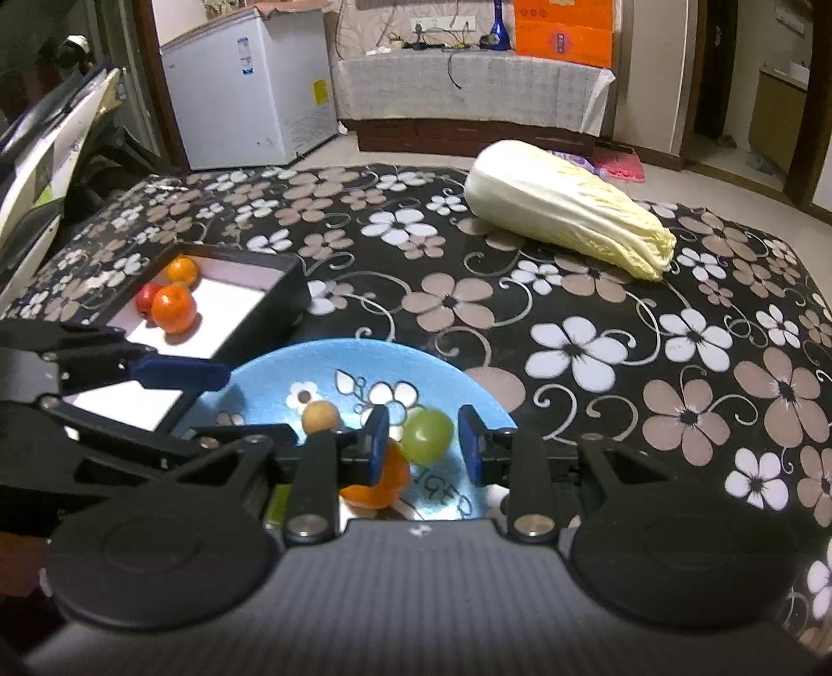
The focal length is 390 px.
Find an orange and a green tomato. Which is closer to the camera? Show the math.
Orange: pixel (174, 306), depth: about 27.0 cm
Green tomato: pixel (429, 430), depth: about 14.0 cm
Depths: 14.0 < 27.0
Answer: green tomato
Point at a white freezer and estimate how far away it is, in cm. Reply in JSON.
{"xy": [249, 85], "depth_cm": 148.1}
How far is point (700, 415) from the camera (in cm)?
20.4
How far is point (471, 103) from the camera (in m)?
1.487
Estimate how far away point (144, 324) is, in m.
0.304
